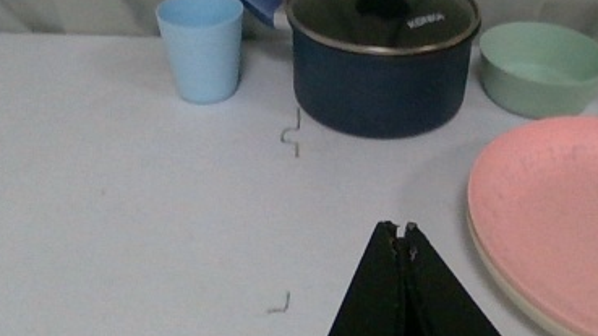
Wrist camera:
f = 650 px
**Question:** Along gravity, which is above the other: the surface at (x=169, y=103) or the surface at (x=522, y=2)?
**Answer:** The surface at (x=522, y=2) is higher.

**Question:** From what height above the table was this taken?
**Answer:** It's 0.332 meters up.

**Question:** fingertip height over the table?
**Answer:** I'd estimate 0.260 meters.

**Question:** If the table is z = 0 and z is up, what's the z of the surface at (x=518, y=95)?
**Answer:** It's 0.021 meters up.

